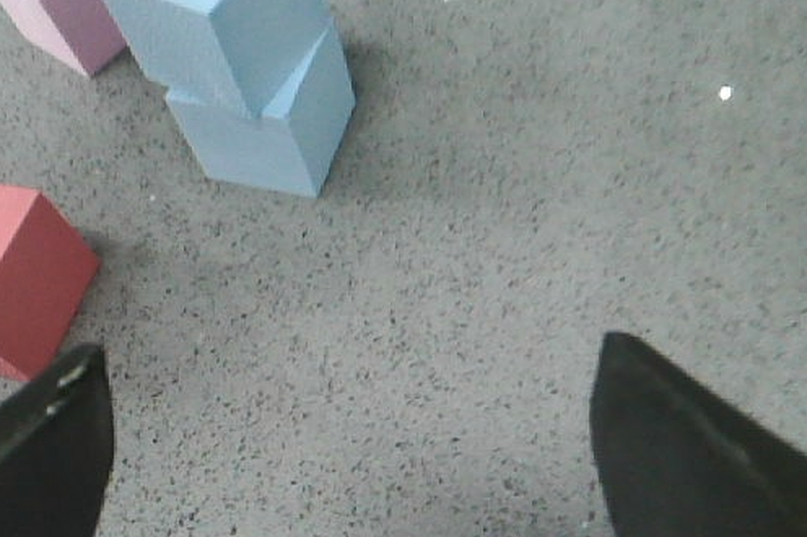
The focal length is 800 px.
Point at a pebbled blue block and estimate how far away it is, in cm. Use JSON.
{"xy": [279, 150], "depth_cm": 35.3}
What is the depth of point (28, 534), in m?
0.088
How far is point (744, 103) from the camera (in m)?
0.369
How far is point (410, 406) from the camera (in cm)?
31.5
